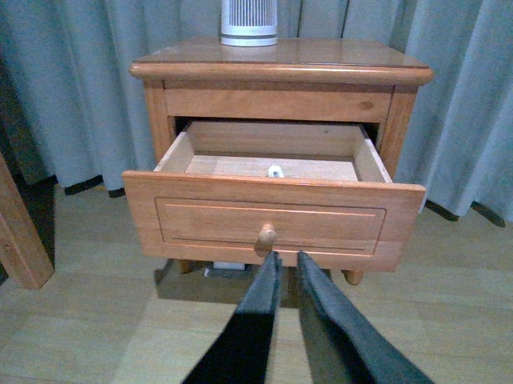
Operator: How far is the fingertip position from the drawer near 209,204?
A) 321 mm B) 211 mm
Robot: A
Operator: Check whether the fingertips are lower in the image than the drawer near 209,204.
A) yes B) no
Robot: A
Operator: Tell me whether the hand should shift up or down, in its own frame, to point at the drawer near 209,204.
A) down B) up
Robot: A
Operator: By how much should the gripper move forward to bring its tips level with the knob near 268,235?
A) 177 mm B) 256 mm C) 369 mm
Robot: B
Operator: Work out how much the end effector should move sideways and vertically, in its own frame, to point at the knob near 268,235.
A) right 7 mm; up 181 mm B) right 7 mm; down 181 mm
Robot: B
